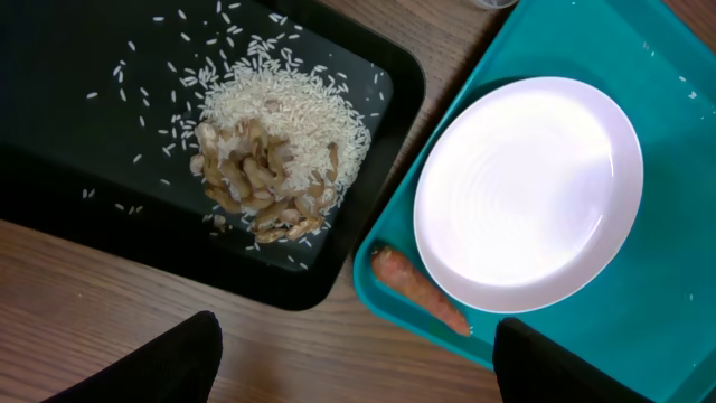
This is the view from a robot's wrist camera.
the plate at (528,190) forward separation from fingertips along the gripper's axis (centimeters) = 19
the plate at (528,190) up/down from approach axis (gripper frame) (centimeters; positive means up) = -5
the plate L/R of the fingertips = right
